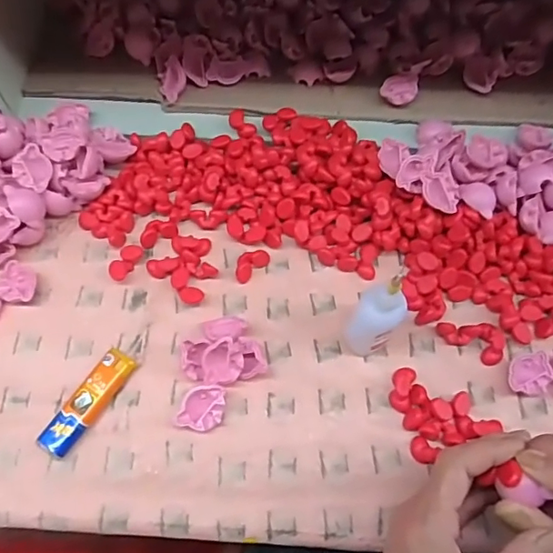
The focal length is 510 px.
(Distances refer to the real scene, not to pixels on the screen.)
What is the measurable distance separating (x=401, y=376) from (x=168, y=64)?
33.9 cm

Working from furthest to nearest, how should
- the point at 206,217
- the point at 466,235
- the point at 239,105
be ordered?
1. the point at 239,105
2. the point at 206,217
3. the point at 466,235

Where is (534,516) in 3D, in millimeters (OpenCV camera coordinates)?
(145, 134, 288)

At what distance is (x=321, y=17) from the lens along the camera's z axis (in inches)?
19.39

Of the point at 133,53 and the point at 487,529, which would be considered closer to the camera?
the point at 487,529

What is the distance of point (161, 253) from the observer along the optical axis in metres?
0.414

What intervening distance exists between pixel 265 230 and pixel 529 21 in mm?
333

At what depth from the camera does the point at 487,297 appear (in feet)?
1.313

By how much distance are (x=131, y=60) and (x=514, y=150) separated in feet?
1.158

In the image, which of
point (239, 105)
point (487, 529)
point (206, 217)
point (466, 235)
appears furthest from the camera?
point (239, 105)

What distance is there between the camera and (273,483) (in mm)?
345

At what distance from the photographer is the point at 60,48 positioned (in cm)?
49.8

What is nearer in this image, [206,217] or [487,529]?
[487,529]

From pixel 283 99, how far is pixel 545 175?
0.766 ft

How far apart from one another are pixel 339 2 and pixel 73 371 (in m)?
0.414

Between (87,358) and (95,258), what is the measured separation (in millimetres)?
84

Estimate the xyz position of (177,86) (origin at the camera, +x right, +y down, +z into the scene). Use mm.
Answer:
(-90, -172, 466)

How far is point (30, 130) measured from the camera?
0.430 meters

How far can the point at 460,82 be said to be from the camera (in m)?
0.477

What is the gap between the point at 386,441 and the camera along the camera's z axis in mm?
355

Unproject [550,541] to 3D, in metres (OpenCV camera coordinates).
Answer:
(0.148, 0.143, 0.277)

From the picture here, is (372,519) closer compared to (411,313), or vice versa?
(372,519)

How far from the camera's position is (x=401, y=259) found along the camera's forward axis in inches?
16.38
